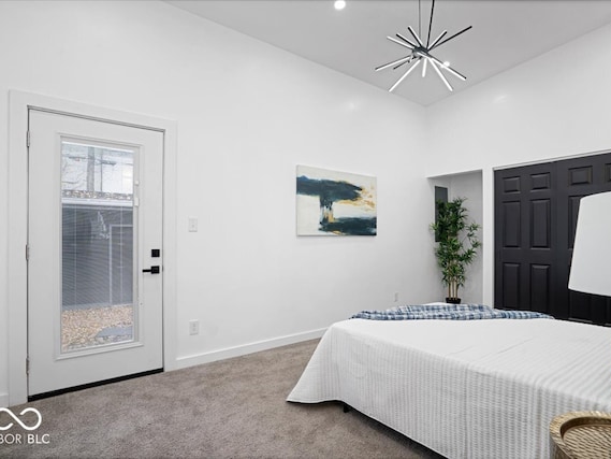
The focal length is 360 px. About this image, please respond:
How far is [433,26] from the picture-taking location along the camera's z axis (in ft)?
11.1

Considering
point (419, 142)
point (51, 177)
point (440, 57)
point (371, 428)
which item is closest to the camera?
point (371, 428)

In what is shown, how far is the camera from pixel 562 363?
5.14 feet

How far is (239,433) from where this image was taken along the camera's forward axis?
80.3 inches

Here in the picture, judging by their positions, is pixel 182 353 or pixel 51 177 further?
pixel 182 353

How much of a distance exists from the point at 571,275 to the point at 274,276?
284 centimetres

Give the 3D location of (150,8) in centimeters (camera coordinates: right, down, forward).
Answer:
(-127, -181, 295)

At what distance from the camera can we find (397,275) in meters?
4.90

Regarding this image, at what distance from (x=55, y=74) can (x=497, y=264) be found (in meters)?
4.85

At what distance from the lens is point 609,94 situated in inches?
135

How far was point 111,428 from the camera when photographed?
2.10 meters

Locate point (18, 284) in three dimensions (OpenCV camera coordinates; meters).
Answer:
(-1.92, 0.37, 2.42)

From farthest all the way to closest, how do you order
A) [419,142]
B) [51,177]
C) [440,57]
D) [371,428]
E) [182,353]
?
[419,142]
[440,57]
[182,353]
[51,177]
[371,428]

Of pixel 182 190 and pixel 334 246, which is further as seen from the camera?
pixel 334 246

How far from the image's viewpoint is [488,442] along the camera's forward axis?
1495 millimetres

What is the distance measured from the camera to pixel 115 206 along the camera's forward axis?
2809 mm

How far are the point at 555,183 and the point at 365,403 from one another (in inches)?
133

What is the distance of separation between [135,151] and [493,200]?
4.07 meters

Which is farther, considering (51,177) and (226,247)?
(226,247)

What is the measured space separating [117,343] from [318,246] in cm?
215

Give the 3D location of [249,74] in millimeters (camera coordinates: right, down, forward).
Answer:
(-548, -1522, 3533)

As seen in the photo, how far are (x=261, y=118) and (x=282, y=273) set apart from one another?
160 centimetres

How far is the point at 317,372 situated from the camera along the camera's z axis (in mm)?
2292
